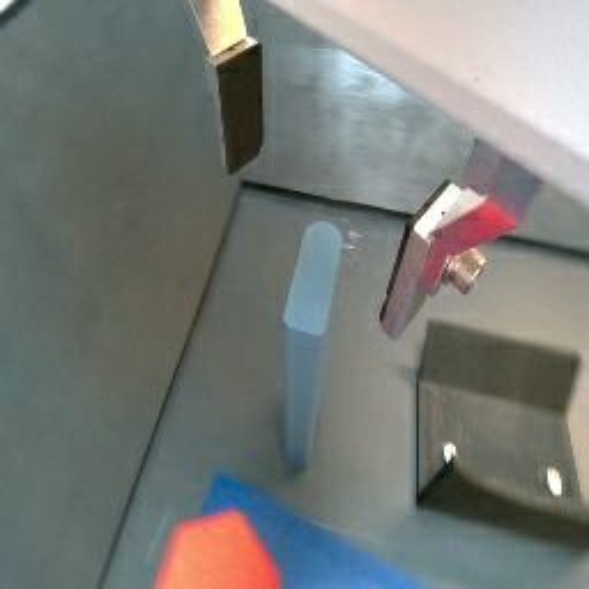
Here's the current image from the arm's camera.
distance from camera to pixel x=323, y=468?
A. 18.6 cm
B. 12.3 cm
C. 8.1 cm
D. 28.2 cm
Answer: D
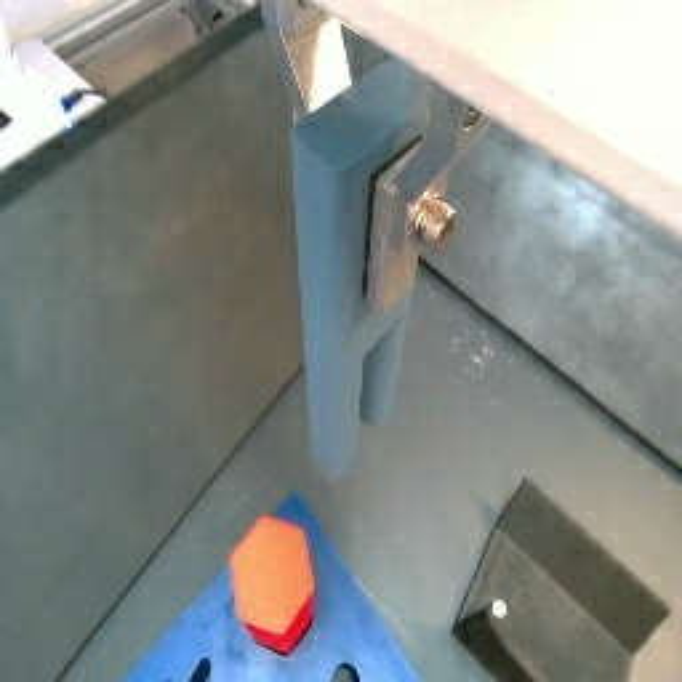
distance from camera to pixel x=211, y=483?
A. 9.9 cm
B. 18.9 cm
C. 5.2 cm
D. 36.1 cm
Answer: D
